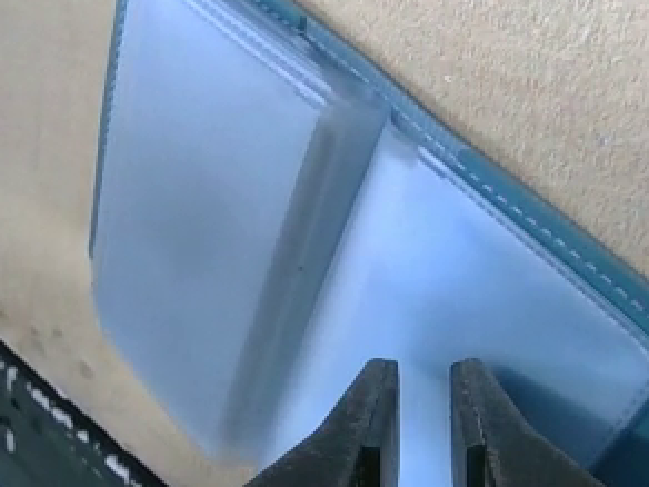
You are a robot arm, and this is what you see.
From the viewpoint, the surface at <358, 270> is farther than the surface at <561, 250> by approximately 3 cm.
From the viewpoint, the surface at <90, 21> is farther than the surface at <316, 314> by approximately 6 cm.
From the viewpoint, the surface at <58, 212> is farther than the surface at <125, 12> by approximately 8 cm.
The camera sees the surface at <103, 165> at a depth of 21 cm.
